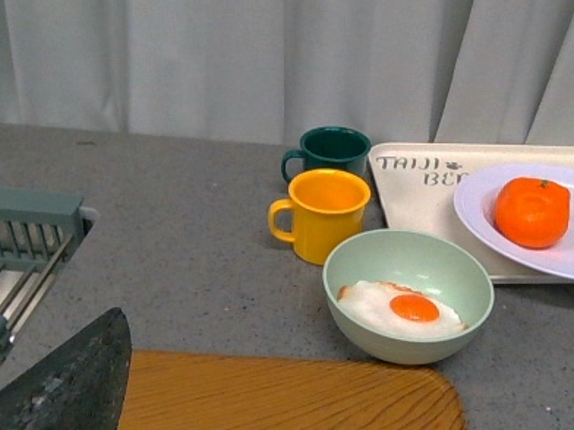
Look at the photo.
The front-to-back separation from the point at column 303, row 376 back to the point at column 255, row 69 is 29.2 cm.
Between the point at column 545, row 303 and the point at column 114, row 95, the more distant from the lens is the point at column 114, row 95.
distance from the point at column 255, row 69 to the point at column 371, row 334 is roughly 41.4 cm
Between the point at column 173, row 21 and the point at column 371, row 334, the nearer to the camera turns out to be the point at column 371, row 334.
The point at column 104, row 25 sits 72.8 cm from the camera.
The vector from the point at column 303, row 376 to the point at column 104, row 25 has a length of 51.8 cm.
